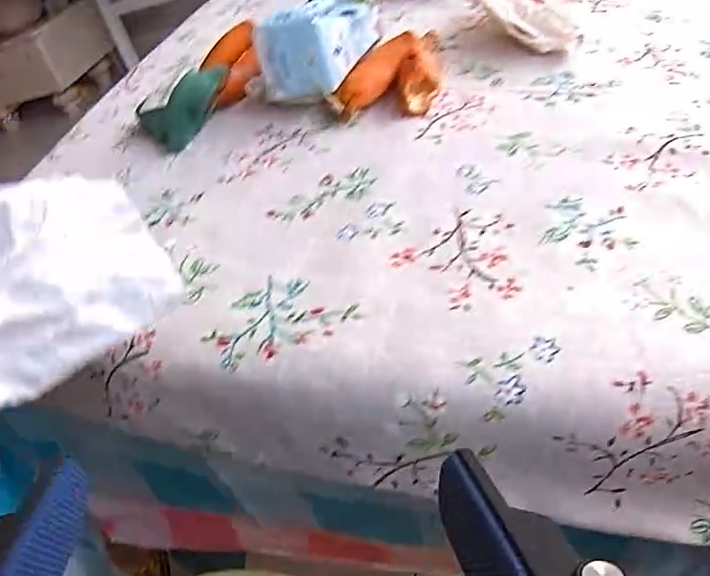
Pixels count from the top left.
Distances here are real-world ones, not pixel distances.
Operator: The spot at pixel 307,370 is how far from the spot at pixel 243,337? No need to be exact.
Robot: 30 millimetres
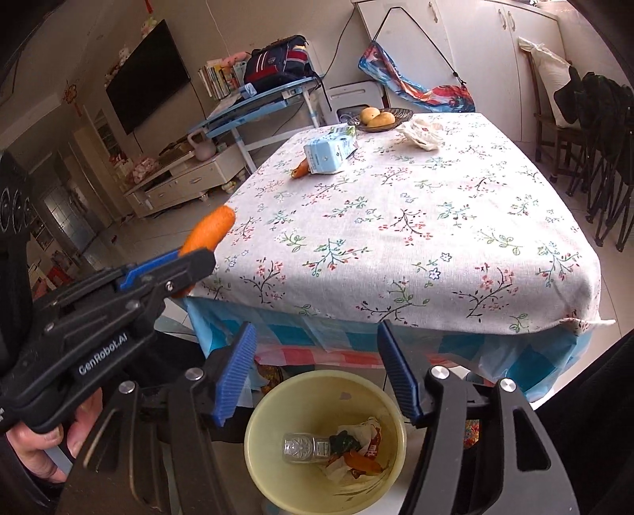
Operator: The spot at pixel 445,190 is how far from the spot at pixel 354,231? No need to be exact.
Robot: 118 millimetres
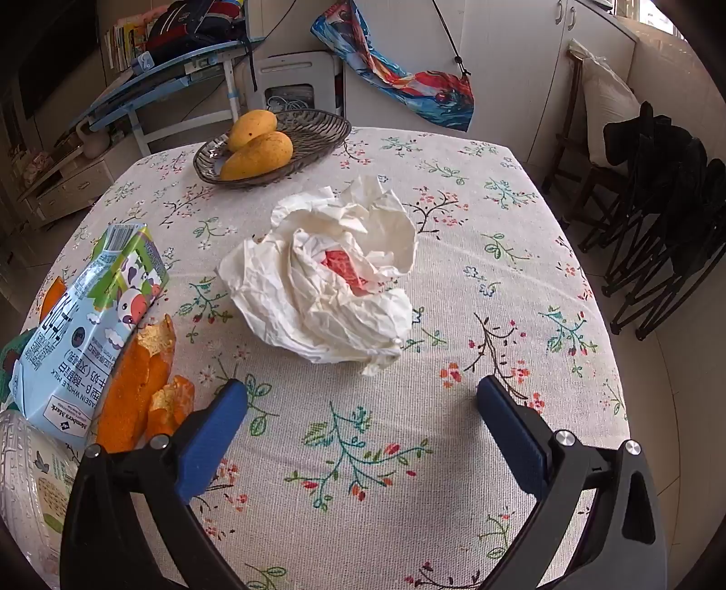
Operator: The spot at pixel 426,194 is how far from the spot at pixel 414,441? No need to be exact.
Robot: 161 millimetres
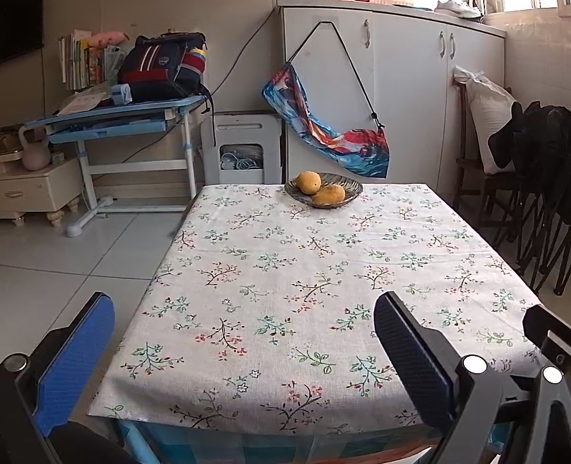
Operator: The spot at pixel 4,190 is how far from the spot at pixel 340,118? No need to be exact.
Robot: 1783 millimetres
